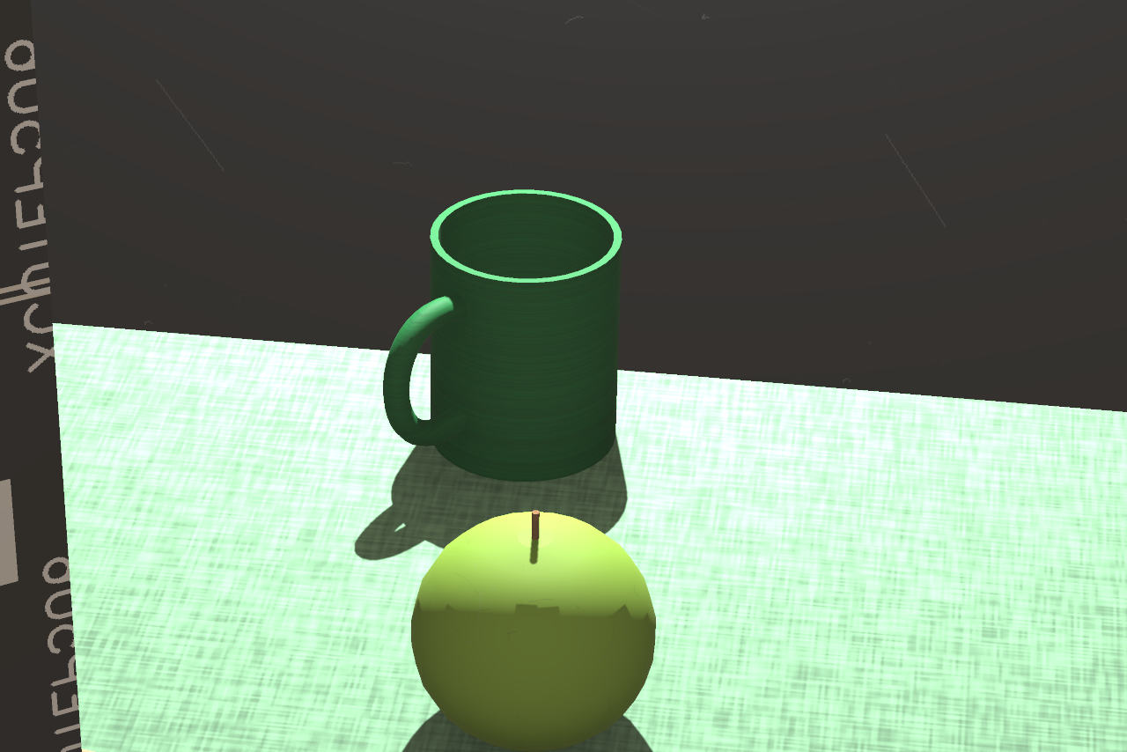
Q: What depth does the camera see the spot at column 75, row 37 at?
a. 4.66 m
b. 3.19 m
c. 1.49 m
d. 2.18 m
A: c.
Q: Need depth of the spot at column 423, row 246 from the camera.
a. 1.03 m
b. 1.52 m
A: b.
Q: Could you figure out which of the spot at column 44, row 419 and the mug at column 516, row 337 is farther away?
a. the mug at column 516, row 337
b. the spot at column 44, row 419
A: a.
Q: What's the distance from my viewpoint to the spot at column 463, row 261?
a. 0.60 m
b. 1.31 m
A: b.
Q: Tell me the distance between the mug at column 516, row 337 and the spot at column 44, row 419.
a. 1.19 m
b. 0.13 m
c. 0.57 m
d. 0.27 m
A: d.
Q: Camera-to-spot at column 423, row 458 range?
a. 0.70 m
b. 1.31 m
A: b.
